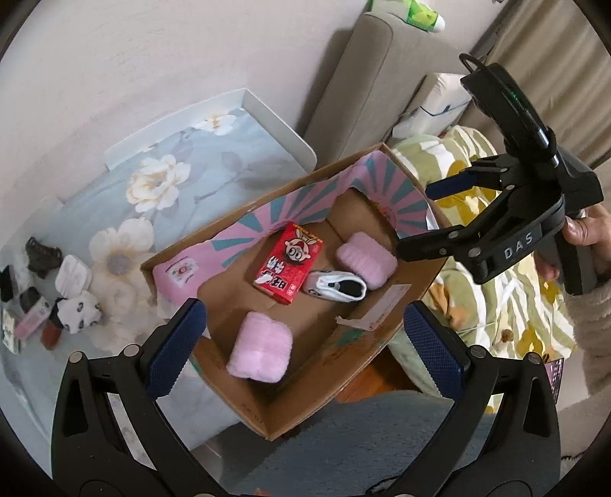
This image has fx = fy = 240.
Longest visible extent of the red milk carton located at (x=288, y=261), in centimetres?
Maybe 9.0 centimetres.

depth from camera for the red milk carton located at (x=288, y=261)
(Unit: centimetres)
27.2 centimetres from the camera.

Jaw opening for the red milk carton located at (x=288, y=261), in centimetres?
Just about 5.0 centimetres.

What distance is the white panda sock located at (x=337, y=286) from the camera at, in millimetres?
The camera is 273 millimetres from the white panda sock located at (x=337, y=286).

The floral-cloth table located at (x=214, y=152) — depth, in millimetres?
That's 335 millimetres.

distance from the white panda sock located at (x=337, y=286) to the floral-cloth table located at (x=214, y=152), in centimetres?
They're about 27.7 centimetres apart.

